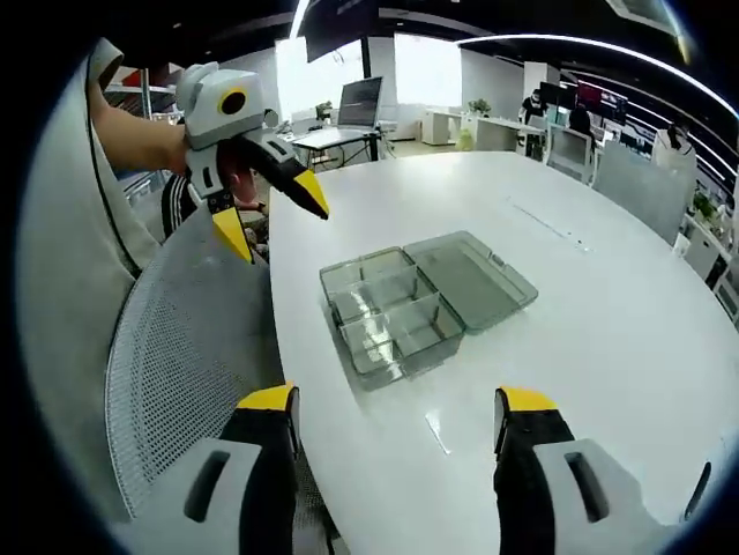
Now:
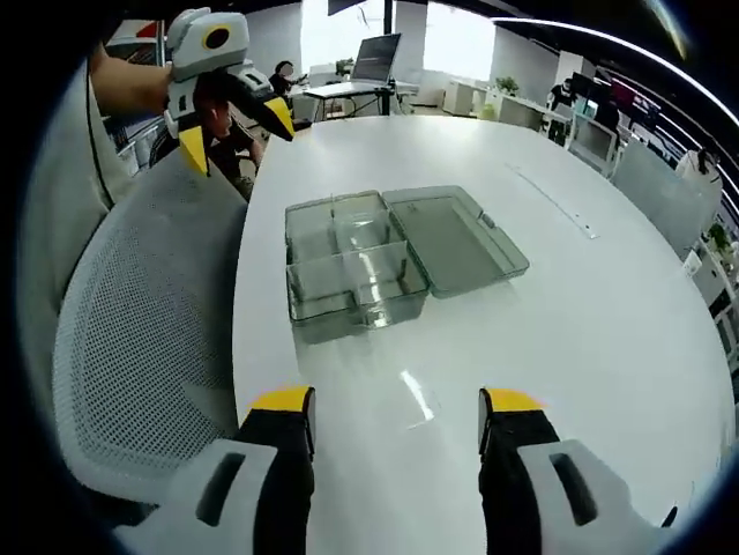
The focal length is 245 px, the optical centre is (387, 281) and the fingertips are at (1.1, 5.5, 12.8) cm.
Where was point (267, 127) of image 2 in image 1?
[296, 201]
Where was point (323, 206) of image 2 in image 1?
[353, 265]
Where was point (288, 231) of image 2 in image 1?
[328, 293]
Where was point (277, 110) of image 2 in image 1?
[309, 186]
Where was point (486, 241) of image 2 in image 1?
[499, 278]
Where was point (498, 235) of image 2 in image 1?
[508, 271]
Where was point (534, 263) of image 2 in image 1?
[541, 290]
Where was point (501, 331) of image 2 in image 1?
[525, 354]
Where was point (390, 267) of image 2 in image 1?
[424, 315]
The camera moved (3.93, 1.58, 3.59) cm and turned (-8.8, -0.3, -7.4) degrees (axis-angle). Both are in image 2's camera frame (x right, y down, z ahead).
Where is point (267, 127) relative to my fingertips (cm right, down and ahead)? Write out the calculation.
In image 1: (296, 201)
Lens distortion: too large to triangulate
Depth ~ 16.9 cm
Right of the camera ~ -10.9 cm
Down from the camera ~ -13.9 cm
From the fingertips = (right, down, depth) - fingertips = (-10.9, -13.9, 16.9) - (1.1, 5.5, 12.8) = (-12.0, -19.4, 4.1) cm
Between the fingers? no
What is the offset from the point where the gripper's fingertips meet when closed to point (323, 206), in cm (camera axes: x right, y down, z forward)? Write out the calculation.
In image 1: (353, 265)
Lens distortion: too large to triangulate
Depth ~ 28.0 cm
Right of the camera ~ -7.8 cm
Down from the camera ~ -9.1 cm
From the fingertips = (right, down, depth) - fingertips = (-7.8, -9.1, 28.0) - (1.1, 5.5, 12.8) = (-8.9, -14.6, 15.2) cm
Between the fingers? no
